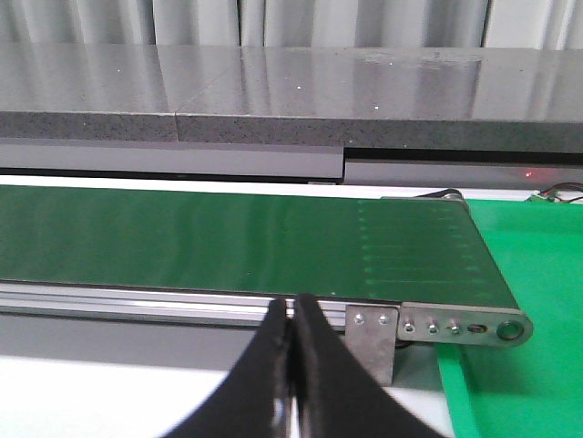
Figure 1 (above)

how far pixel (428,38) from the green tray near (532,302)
About 0.917 m

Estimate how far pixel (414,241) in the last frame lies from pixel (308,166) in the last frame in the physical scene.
About 0.284 m

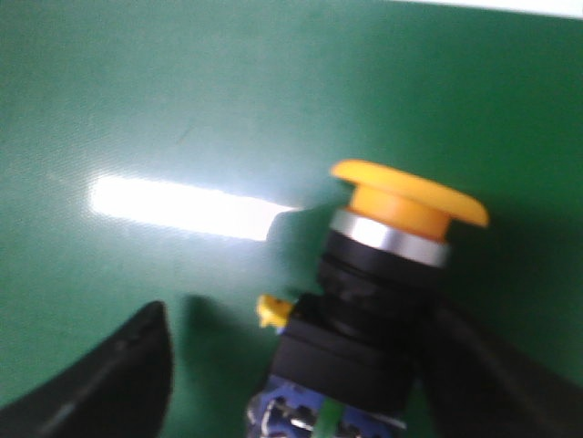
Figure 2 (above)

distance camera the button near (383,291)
About 0.096 m

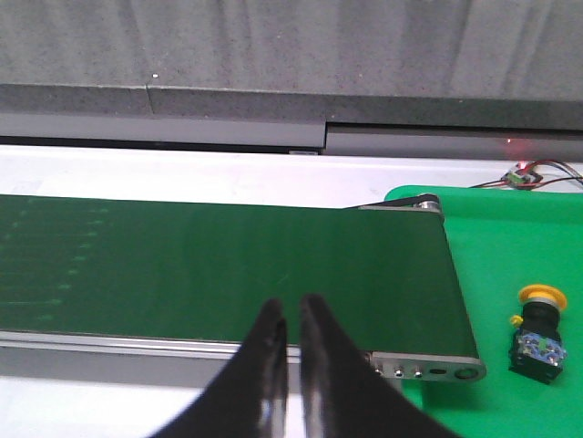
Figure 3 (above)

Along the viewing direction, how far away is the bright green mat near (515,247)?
About 0.474 m

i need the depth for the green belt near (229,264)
About 0.378 m

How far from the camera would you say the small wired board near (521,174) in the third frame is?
About 0.547 m

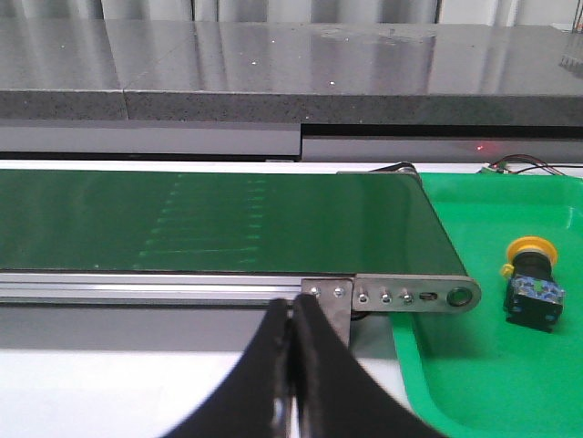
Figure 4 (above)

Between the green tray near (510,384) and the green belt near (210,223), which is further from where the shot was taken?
The green belt

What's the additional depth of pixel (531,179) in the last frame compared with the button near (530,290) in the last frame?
About 0.158 m

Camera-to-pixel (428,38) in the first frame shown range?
About 1.133 m

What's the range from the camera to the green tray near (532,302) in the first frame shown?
About 0.383 m

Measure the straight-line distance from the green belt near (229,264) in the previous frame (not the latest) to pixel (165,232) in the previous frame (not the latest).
About 0.073 m

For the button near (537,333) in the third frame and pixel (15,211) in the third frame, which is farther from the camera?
Pixel (15,211) in the third frame

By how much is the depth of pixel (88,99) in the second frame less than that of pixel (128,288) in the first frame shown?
0.171 m

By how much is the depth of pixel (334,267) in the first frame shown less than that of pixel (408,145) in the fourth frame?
0.274 m

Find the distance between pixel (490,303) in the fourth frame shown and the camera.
About 0.359 m

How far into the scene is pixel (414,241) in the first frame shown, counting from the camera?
About 0.348 m

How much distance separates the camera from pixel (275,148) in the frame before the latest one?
About 0.610 m

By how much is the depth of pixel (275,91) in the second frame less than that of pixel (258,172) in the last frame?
0.446 m

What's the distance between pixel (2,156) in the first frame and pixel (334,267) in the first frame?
About 0.567 m

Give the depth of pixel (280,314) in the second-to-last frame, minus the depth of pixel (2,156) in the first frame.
-0.544 m

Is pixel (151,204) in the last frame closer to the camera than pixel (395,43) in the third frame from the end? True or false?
False

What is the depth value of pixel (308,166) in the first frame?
About 0.610 m

